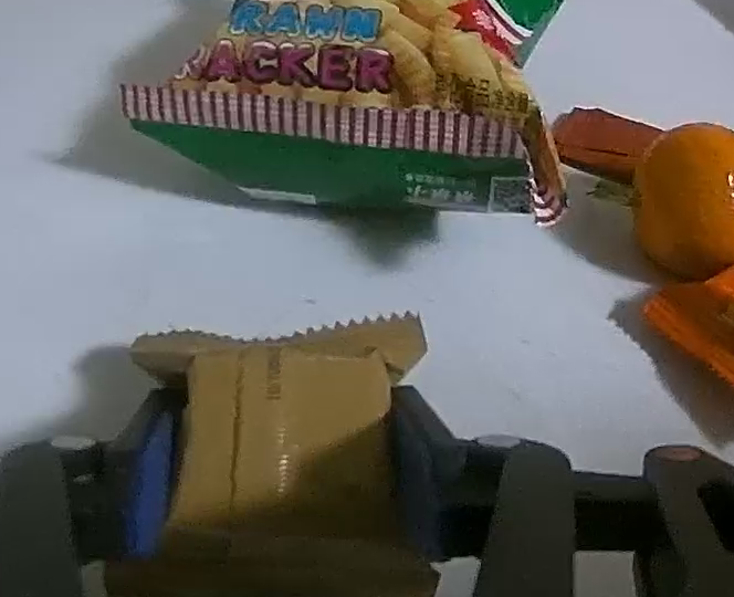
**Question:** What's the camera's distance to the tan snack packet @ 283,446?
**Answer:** Somewhere near 13.1cm.

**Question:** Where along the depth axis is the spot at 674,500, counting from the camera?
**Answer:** Its depth is about 8.8cm.

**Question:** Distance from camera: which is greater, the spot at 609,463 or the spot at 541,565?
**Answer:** The spot at 609,463, it's more distant.

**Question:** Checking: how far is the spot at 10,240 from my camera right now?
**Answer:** Estimated at 20.3cm.

